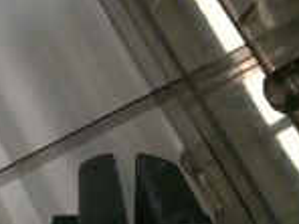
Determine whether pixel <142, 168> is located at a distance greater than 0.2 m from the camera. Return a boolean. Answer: false
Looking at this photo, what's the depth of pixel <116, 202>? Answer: approximately 0.082 m
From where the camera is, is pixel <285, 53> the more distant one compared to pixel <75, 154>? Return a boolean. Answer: false
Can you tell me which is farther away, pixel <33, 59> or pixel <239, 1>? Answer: pixel <33, 59>
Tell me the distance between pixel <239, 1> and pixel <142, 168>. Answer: approximately 0.057 m
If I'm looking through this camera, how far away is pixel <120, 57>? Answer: approximately 0.198 m
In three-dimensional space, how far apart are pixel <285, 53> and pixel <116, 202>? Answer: approximately 0.061 m
